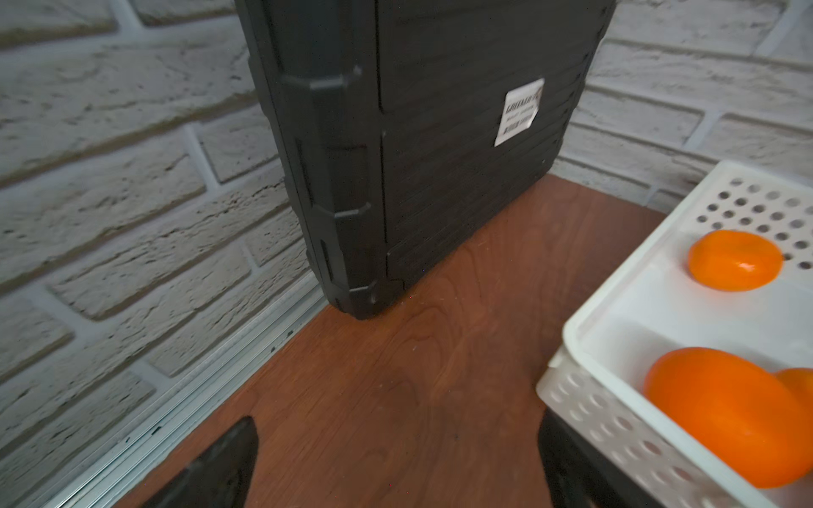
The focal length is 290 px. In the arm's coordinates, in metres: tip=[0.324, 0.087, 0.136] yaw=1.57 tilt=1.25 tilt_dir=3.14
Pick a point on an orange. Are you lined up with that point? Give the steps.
Orange: pixel (735, 261)
Where the gripper would land if it went straight down: (395, 494)
Gap right in the image ≈ 0.318 m
Gap up in the image ≈ 0.160 m
Image right, in the arm's axes = (cos(yaw), sin(yaw)) = (cos(1.57), sin(1.57)) = (0.001, 1.000)
Image up, in the arm's axes = (-sin(yaw), cos(yaw)) = (-1.000, 0.001)
Move = gap right × image right + gap up × image up = 0.318 × (0.001, 1.000) + 0.160 × (-1.000, 0.001) = (-0.160, 0.318) m
Goal = tip + move = (0.324, 0.087) + (-0.160, 0.318) = (0.164, 0.405) m
Distance to move = √((-0.160)² + 0.318²) = 0.356 m
Lined up (within 0.02 m)? 0.356 ≥ 0.02, so no
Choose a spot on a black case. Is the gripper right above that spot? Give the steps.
Black case: pixel (382, 81)
Where the gripper would land if it went straight down: (395, 494)
Gap right in the image ≈ -0.011 m
Gap up in the image ≈ 0.129 m
Image right, in the arm's axes = (cos(yaw), sin(yaw)) = (cos(1.57), sin(1.57)) = (0.001, 1.000)
Image up, in the arm's axes = (-sin(yaw), cos(yaw)) = (-1.000, 0.001)
Move = gap right × image right + gap up × image up = -0.011 × (0.001, 1.000) + 0.129 × (-1.000, 0.001) = (-0.129, -0.011) m
Goal = tip + move = (0.324, 0.087) + (-0.129, -0.011) = (0.195, 0.076) m
Distance to move = √((-0.129)² + (-0.011)²) = 0.129 m
Lined up (within 0.02 m)? 0.129 ≥ 0.02, so no
